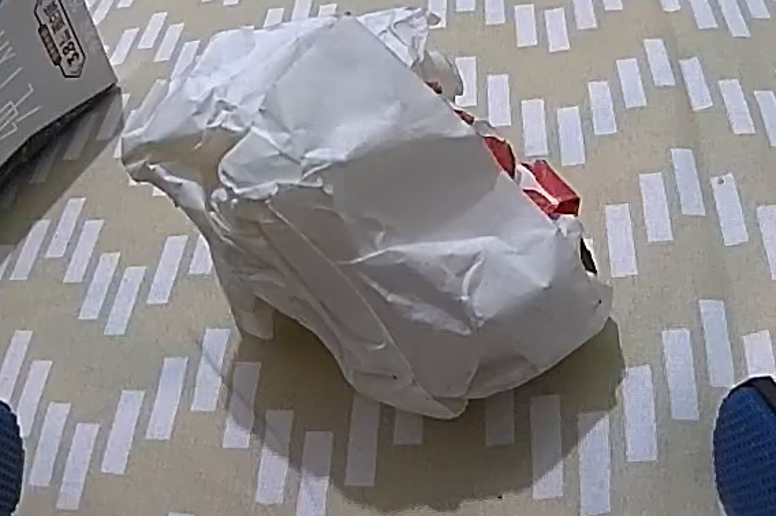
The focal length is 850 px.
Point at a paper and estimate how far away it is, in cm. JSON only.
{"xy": [347, 205], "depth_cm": 10.0}
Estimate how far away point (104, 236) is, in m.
0.169
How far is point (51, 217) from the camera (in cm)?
17.7
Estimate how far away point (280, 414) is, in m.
0.133
